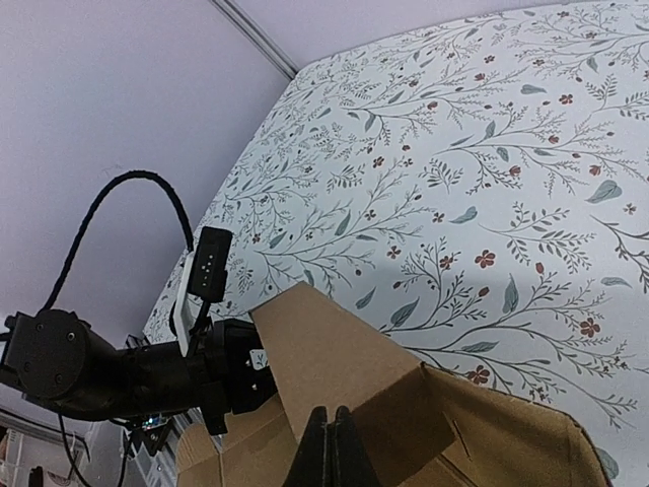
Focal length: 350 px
Q1. Which vertical edge of the picture, right or left, is nearest to the cardboard located at column 433, row 428?
(A) right
(B) left
A1. A

Q2. Does a rightward nudge carry the cardboard located at column 433, row 428 toward the centre or away from the centre of the image?
(A) toward the centre
(B) away from the centre
A2. B

